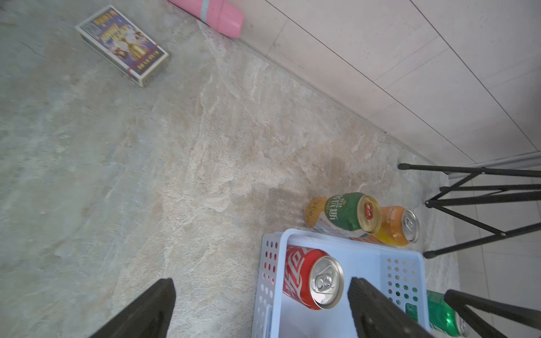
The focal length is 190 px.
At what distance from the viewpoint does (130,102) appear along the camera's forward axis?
259 millimetres

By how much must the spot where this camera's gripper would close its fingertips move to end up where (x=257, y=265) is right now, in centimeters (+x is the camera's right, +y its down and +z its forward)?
(-0.9, 8.0, 20.5)

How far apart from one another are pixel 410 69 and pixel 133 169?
0.524 m

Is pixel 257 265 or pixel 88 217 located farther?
pixel 257 265

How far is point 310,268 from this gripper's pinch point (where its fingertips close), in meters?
0.137

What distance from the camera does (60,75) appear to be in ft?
0.753

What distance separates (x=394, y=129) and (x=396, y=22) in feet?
1.016

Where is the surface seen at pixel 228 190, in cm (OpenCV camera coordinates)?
(-5.4, 2.0, 30.0)

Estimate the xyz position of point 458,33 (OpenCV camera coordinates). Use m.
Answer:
(0.325, -0.224, 0.313)

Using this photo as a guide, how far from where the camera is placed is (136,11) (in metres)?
0.284

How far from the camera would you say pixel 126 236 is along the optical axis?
0.759 ft

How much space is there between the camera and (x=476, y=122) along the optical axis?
477 millimetres

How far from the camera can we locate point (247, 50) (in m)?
0.365

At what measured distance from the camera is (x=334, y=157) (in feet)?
1.391

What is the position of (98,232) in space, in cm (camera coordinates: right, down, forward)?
(-19.2, 6.0, 22.0)

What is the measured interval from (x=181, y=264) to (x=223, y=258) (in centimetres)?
5.7

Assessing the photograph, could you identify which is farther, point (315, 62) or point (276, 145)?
point (315, 62)

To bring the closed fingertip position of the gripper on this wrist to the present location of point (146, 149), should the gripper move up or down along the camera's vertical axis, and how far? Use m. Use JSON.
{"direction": "up", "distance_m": 0.086}

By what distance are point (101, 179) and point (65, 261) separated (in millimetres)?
88

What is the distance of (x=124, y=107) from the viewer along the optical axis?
0.254 metres

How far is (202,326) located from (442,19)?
55.9 centimetres

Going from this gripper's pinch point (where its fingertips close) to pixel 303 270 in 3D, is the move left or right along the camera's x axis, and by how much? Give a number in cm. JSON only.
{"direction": "right", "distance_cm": 4.6}

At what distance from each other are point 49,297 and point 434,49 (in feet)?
2.111

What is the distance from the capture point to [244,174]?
0.317 m

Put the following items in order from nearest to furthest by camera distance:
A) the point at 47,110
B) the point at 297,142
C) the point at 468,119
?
the point at 47,110 < the point at 297,142 < the point at 468,119

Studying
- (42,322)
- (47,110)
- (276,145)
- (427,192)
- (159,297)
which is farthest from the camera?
(427,192)

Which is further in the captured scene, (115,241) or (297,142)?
(297,142)
